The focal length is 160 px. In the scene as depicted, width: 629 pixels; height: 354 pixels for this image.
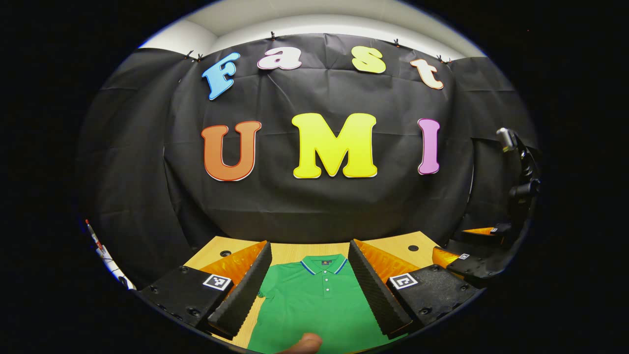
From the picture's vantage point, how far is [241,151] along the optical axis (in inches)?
23.93

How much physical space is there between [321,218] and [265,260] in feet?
1.723

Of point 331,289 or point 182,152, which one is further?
point 182,152

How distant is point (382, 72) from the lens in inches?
21.72

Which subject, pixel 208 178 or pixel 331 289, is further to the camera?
pixel 208 178

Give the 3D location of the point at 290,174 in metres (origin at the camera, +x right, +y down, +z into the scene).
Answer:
(-0.089, -0.023, 0.608)

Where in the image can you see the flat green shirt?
(319, 305)

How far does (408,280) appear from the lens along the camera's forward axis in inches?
2.38

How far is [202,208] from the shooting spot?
0.612 m

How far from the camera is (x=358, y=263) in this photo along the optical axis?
112 millimetres

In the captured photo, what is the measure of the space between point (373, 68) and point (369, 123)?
1.265 feet

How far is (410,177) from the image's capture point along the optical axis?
585 mm

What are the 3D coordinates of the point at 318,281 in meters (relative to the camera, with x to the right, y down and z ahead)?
(0.016, 0.365, 0.402)

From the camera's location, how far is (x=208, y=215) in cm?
62.0

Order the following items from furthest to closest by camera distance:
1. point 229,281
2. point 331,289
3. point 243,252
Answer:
point 331,289
point 243,252
point 229,281

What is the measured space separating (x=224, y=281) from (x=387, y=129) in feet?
2.301

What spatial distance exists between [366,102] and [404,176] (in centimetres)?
39.5

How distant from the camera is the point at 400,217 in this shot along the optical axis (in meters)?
0.632
